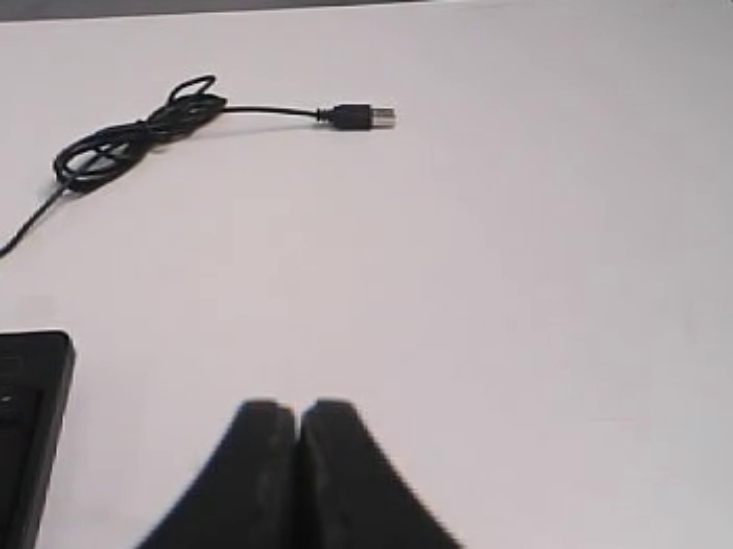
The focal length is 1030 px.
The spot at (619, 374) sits 39 cm from the camera.
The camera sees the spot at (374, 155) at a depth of 52 cm.
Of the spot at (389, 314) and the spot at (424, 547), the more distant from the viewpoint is the spot at (389, 314).
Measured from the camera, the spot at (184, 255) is 45 cm away.
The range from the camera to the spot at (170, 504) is 34 cm.
